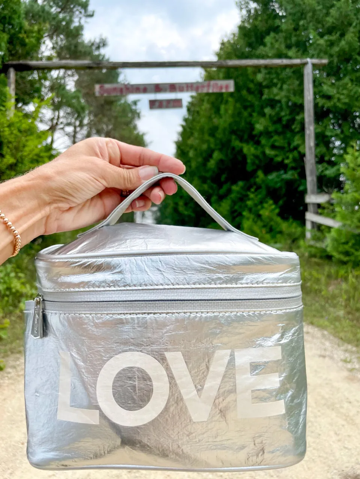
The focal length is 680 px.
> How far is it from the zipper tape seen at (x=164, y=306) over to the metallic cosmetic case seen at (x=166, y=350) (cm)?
Around 3.5 cm.
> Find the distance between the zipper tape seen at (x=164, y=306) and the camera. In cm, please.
Around 54.8 cm.
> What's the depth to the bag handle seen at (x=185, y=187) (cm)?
Around 59.6 cm.
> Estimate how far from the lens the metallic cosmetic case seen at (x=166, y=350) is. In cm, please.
Around 54.4 cm.
